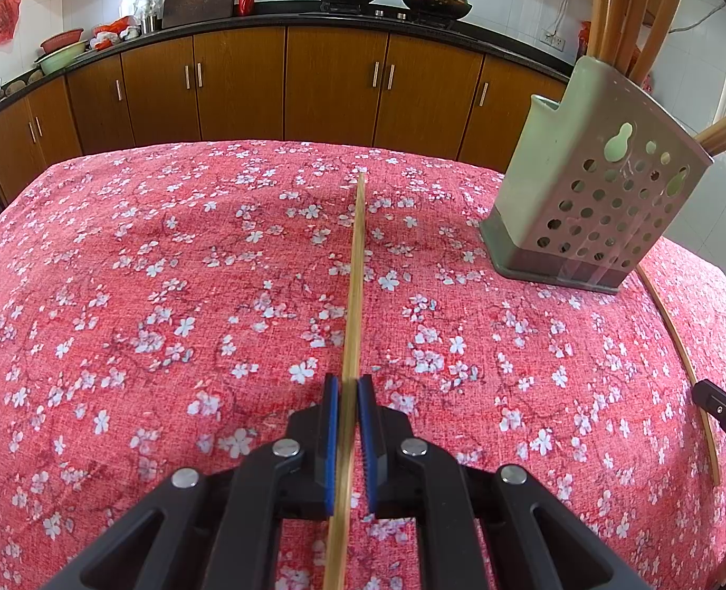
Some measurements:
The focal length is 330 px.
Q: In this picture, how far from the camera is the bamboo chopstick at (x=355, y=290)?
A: Around 15.6 centimeters.
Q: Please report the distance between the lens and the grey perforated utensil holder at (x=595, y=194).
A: Estimated at 14.2 centimeters.
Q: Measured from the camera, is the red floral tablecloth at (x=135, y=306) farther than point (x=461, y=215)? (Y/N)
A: N
